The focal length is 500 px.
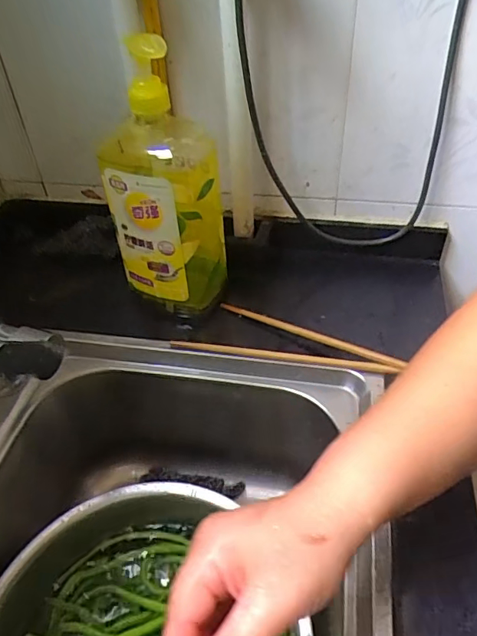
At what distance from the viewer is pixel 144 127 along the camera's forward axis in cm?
46.5

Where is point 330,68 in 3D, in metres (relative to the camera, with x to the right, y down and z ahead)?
(0.095, -0.255, 0.513)

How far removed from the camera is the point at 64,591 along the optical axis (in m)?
0.493

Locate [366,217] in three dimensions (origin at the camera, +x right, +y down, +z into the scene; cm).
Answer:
(16.1, -12.6, 62.7)

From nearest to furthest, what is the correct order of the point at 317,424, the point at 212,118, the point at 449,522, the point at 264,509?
the point at 264,509 → the point at 449,522 → the point at 317,424 → the point at 212,118

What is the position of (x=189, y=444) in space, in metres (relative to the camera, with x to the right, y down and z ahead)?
(-0.057, 0.148, 0.588)

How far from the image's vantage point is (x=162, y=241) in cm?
51.0

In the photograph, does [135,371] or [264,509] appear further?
[135,371]

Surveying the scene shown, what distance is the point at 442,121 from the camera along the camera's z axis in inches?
20.83

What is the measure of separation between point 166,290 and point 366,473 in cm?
34.0

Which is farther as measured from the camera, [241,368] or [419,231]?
[419,231]

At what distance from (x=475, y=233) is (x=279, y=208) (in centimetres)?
24.1

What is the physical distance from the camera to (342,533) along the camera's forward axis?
0.252m

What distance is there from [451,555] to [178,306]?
363mm

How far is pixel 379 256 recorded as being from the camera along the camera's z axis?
2.065 ft

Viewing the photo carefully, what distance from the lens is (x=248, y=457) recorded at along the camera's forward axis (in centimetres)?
57.5

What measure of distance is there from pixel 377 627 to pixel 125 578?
10.40 inches

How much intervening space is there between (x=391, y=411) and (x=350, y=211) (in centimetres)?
38.0

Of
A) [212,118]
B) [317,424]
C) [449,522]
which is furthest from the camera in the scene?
[212,118]

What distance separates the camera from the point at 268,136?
58.0cm

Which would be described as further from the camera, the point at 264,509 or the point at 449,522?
the point at 449,522

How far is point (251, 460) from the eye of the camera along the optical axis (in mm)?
576

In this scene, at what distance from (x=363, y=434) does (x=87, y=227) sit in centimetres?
49.4
